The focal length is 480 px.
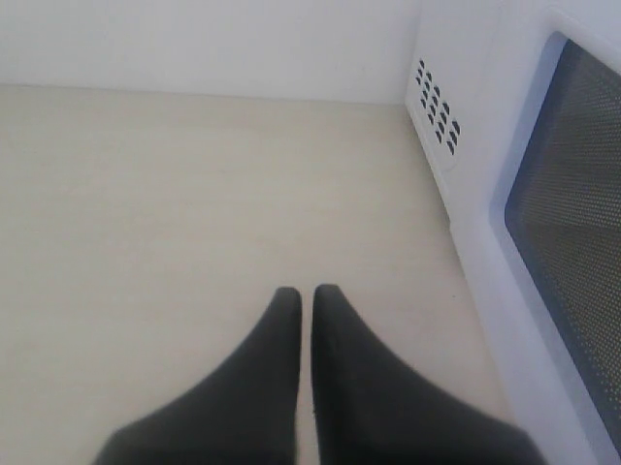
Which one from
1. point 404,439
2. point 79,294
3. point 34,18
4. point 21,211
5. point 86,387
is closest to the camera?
point 404,439

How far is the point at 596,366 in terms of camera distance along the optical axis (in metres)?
0.23

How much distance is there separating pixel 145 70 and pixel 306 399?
1.646 ft

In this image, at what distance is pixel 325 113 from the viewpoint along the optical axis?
0.64 m

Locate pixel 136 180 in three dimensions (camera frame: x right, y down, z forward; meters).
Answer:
(-0.175, -0.031, 0.486)

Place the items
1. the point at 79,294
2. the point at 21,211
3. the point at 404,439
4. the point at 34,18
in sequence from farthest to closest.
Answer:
1. the point at 34,18
2. the point at 21,211
3. the point at 79,294
4. the point at 404,439

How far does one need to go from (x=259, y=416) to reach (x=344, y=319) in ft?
0.13

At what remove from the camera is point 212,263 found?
395mm

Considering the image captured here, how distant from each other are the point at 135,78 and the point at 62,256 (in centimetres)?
33.6

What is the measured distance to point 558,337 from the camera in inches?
10.07

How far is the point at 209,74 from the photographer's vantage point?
0.64m

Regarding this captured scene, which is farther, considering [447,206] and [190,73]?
[190,73]

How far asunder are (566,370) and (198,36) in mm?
547

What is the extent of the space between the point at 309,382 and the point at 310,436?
0.648 ft

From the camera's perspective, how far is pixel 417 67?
59.6 cm

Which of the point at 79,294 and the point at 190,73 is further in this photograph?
the point at 190,73

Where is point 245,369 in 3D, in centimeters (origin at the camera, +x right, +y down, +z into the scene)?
(-1.0, 2.5, 7.6)

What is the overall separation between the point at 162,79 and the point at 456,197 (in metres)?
0.43

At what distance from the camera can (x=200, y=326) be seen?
0.34 meters

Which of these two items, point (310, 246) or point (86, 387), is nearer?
point (86, 387)

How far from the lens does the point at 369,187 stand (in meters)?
0.50

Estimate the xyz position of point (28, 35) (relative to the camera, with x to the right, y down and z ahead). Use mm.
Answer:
(-355, -223, 612)

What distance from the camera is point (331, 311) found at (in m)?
0.10
